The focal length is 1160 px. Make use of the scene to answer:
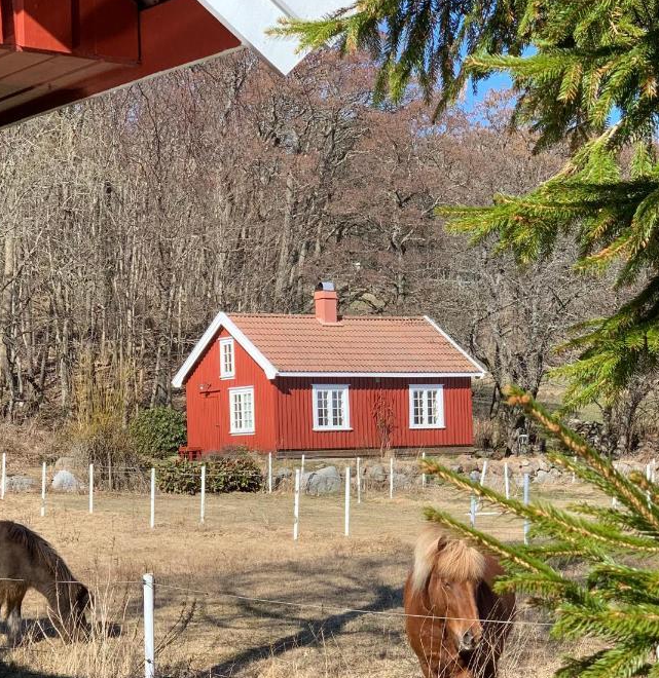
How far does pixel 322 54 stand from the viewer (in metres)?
40.0

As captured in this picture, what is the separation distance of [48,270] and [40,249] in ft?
2.80

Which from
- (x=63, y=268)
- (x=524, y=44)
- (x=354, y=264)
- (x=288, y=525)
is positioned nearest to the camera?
(x=524, y=44)

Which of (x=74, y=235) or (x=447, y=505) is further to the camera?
(x=74, y=235)

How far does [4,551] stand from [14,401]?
25.4 meters

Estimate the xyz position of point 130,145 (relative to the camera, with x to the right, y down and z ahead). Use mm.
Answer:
(-6767, -6567, 39285)

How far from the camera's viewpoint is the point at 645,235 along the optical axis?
3.76 metres

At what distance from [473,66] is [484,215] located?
437mm

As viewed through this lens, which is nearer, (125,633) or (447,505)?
(125,633)

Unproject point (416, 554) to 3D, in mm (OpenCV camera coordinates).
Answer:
(609, 1500, 8017)

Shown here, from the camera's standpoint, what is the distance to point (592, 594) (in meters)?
1.73

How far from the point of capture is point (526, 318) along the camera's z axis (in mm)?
40155

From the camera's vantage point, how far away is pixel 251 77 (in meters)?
41.2

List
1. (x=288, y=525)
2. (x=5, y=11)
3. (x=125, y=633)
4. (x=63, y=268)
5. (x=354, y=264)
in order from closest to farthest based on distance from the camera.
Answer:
(x=5, y=11) → (x=125, y=633) → (x=288, y=525) → (x=63, y=268) → (x=354, y=264)

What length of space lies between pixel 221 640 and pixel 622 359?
7.46 m

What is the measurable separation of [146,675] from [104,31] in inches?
217

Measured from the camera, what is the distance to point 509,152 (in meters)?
39.9

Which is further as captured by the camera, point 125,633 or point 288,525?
point 288,525

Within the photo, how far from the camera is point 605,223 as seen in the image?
12.7ft

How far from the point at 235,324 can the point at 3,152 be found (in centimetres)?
896

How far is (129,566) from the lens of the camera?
1551 centimetres

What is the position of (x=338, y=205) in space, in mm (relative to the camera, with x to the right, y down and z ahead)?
(331, -4841, 42362)

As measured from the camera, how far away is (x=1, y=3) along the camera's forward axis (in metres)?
3.73
